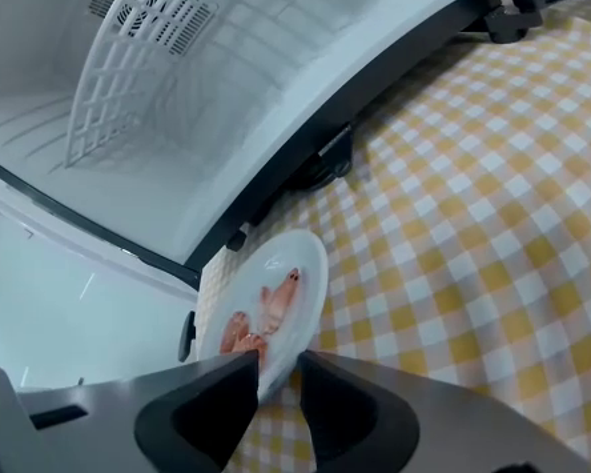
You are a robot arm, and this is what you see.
depth to point column 298, row 200: 19.4 cm.
real distance point column 298, row 200 to point column 276, row 173: 4.6 cm.
Euclidean distance point column 113, row 312 to point column 340, row 121: 147.6 cm.
lens-to-point column 113, row 312 distance: 90.2 cm.
d(point column 136, row 200, point column 261, row 109): 21.3 cm.
